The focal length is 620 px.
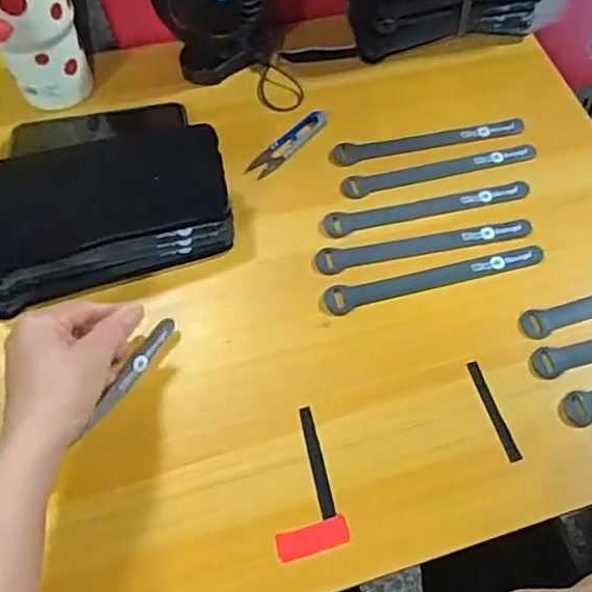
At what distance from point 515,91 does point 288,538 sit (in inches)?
19.10

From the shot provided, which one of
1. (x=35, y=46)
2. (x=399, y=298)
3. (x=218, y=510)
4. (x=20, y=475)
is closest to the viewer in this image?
(x=20, y=475)

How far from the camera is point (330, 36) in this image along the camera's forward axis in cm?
71.7

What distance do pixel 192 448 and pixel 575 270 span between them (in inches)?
13.79

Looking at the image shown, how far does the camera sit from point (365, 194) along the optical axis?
585mm

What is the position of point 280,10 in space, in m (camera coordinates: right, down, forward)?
(-0.013, -0.311, 0.685)

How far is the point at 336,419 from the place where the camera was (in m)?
0.475

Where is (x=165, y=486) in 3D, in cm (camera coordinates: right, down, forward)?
(-9.1, 13.7, 46.5)

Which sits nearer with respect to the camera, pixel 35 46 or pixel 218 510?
pixel 218 510

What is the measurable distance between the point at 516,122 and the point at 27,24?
0.467m

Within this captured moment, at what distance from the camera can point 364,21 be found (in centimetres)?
67.9

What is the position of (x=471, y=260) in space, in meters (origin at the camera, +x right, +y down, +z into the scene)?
(0.159, -0.032, 0.544)

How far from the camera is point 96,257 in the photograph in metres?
0.553

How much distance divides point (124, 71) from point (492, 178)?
42.0 centimetres

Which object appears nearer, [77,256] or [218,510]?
[218,510]

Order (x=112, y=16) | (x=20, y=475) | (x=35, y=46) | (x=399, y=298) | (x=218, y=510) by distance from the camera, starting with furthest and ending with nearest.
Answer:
1. (x=112, y=16)
2. (x=35, y=46)
3. (x=399, y=298)
4. (x=218, y=510)
5. (x=20, y=475)

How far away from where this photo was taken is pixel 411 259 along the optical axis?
0.549 m

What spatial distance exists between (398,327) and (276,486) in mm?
155

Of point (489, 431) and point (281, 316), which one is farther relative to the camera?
point (281, 316)

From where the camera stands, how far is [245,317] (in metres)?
0.536

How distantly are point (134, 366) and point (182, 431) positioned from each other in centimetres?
6.5

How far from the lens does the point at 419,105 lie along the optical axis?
2.118 feet

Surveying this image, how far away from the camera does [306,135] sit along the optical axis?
2.064 ft
